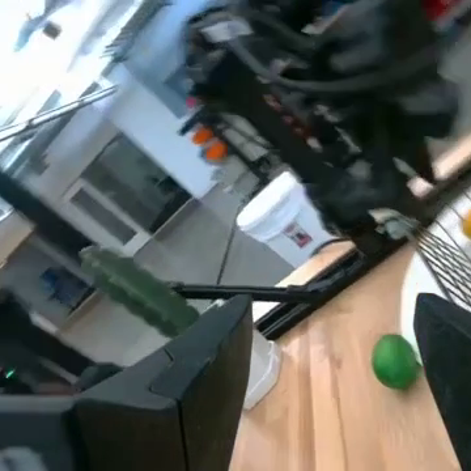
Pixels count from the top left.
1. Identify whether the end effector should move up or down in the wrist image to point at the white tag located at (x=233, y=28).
up
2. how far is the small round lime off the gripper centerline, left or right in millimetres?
right by 105 mm
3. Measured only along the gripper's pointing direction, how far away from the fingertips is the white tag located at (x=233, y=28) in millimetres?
about 375 mm
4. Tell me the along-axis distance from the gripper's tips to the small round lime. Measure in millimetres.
about 310 mm
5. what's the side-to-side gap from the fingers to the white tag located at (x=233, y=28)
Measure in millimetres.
left by 70 mm
